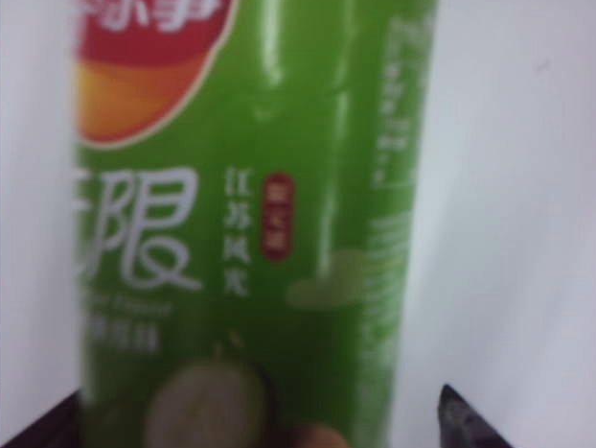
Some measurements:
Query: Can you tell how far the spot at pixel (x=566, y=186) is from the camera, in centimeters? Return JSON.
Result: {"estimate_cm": 12.8}
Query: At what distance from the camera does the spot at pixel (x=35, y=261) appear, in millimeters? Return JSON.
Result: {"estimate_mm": 133}
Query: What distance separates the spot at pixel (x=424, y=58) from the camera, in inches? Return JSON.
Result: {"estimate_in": 4.7}
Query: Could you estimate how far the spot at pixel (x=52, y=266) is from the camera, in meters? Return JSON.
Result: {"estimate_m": 0.133}
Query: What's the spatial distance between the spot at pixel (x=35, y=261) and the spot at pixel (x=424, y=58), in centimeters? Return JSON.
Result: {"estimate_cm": 12.7}
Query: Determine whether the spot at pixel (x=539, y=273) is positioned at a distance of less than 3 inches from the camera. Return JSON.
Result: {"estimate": false}
